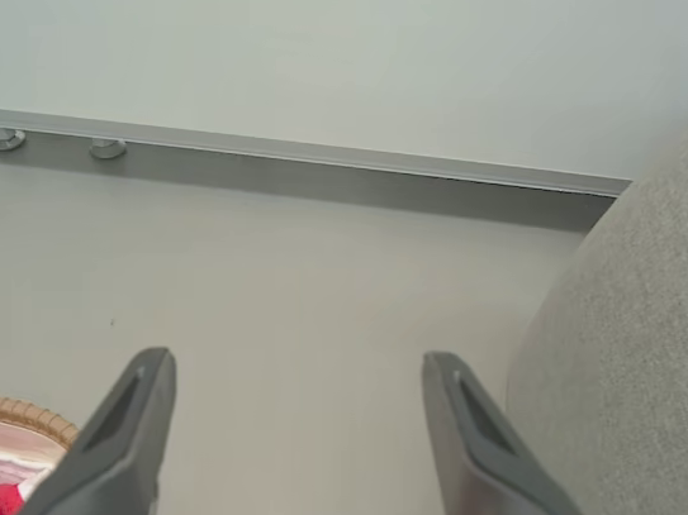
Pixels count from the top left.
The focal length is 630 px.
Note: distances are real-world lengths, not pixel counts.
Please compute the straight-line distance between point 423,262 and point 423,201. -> around 8.5 cm
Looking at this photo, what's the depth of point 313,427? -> around 45.4 cm
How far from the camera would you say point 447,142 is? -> around 55.9 cm
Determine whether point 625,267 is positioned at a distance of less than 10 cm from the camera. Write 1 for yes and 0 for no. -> 0
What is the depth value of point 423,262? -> around 58.3 cm
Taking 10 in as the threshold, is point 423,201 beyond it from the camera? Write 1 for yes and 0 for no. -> 1
